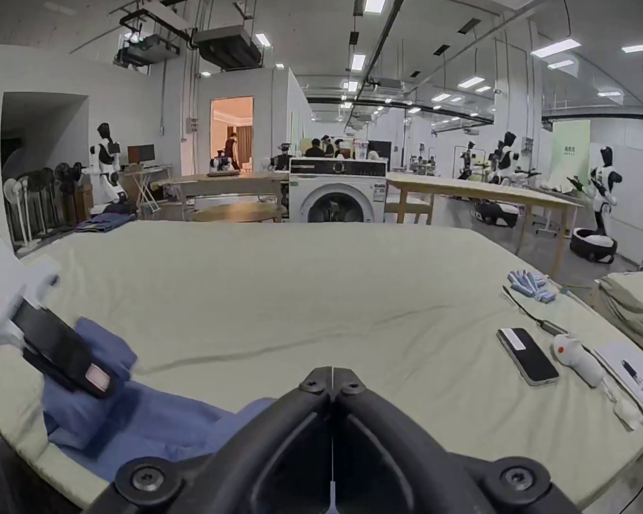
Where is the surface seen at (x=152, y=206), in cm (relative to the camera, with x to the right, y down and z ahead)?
(-314.4, -92.7, 426.9)

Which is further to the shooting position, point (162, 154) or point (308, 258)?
point (162, 154)

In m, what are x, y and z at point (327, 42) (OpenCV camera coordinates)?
(0.113, -6.514, 6.395)

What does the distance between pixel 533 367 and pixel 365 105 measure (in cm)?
809.6

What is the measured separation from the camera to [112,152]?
2.828 metres

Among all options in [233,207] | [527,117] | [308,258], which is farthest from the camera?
[527,117]

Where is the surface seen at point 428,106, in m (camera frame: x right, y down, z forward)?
(3.129, -4.455, 6.666)

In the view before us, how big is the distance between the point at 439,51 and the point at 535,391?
9650 millimetres

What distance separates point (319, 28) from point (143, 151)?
19.933 ft

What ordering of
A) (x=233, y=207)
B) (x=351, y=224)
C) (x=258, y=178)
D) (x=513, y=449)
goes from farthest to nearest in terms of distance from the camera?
1. (x=233, y=207)
2. (x=258, y=178)
3. (x=351, y=224)
4. (x=513, y=449)

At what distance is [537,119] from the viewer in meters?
4.488

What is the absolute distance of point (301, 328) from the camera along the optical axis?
44.9 cm

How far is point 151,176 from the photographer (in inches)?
183.40

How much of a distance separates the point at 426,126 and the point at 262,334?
8032 millimetres

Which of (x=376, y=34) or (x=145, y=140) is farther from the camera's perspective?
(x=376, y=34)

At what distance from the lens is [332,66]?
6884 millimetres

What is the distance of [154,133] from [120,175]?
2.061m

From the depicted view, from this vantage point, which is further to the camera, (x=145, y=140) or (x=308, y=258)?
(x=145, y=140)

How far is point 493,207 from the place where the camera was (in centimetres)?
356.5

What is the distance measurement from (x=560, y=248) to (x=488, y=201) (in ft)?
7.273

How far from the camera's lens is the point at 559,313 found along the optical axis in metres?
0.469

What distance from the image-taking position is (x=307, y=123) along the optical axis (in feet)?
24.414

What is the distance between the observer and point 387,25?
3799 millimetres
